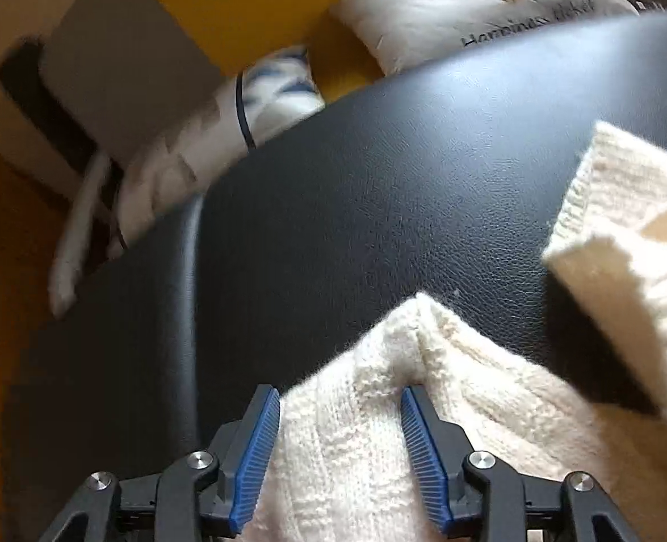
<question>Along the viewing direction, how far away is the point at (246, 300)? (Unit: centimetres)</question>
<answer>20.6 cm</answer>
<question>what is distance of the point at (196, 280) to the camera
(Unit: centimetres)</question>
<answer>24.5 cm</answer>
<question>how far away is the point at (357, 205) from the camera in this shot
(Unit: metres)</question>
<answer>0.194 m</answer>
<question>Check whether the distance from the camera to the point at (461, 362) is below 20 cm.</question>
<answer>yep</answer>
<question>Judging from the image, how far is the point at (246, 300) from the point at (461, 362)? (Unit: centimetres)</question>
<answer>13.5 cm</answer>
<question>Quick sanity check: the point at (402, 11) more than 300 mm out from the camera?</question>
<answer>yep</answer>
